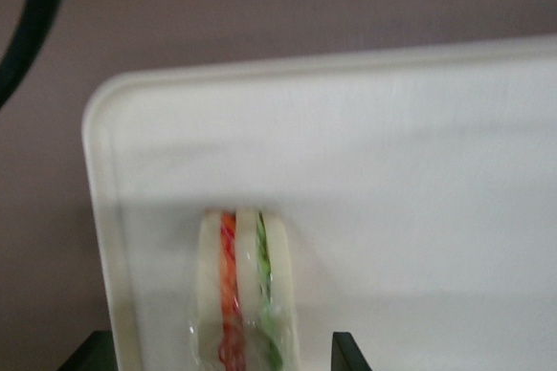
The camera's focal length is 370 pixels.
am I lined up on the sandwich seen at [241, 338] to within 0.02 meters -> Yes.
